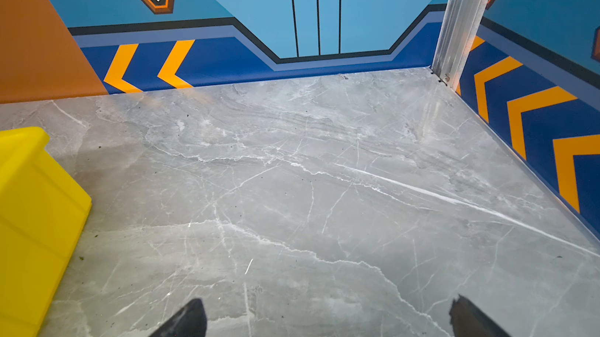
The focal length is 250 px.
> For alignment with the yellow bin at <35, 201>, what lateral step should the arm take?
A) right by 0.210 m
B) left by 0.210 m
B
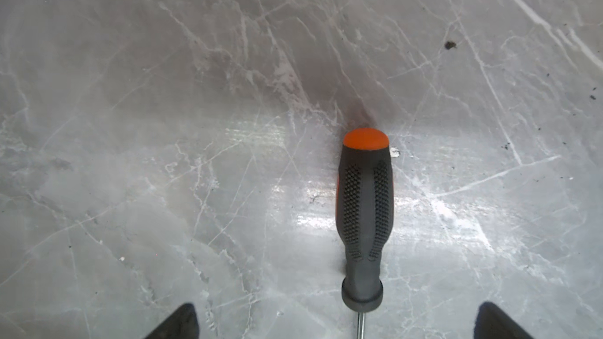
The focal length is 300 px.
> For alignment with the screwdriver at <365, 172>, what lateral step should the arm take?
Right by 0.010 m
